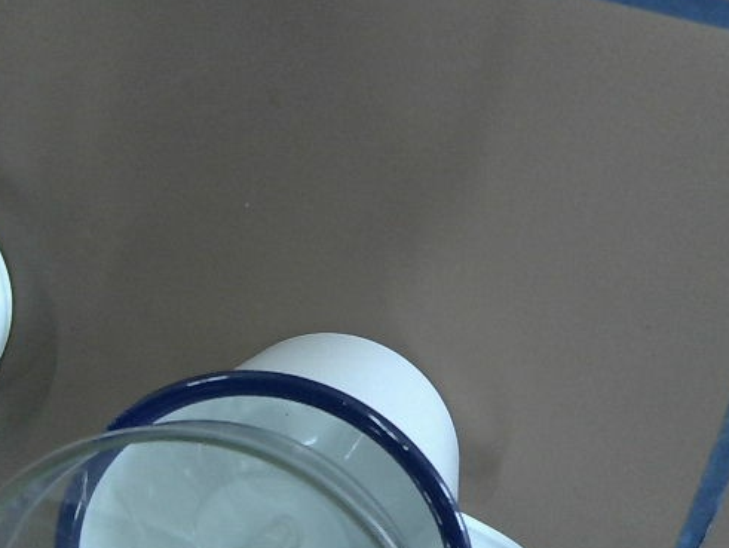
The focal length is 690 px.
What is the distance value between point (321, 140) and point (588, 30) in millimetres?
103

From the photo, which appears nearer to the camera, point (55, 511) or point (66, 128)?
point (55, 511)

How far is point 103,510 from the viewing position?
0.185 metres

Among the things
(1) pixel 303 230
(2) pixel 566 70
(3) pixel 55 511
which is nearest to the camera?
(3) pixel 55 511

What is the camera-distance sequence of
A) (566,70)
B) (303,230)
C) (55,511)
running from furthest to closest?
1. (303,230)
2. (566,70)
3. (55,511)

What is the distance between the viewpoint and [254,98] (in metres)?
0.264

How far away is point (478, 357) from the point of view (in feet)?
0.851

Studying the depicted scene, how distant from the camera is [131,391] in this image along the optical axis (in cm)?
28.3

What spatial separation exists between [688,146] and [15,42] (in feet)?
0.842

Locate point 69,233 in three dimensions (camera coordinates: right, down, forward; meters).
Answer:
(-0.118, -0.016, 0.281)

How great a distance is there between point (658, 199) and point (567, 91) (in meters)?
0.050

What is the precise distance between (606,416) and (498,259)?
72 millimetres

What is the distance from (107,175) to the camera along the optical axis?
0.276m

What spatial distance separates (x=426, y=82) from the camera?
0.253m

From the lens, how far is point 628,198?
245mm

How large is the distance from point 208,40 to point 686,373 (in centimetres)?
21.6

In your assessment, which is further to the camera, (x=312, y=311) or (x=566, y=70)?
(x=312, y=311)

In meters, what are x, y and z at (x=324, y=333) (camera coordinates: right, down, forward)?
(-0.016, 0.023, 0.268)

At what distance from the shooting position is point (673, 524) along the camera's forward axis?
254 millimetres

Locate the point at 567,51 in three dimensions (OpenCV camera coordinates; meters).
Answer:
(0.072, -0.079, 0.244)

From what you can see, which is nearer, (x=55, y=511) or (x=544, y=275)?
(x=55, y=511)

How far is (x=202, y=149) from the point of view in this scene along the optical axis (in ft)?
0.881

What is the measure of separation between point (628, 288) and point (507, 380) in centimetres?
5.6
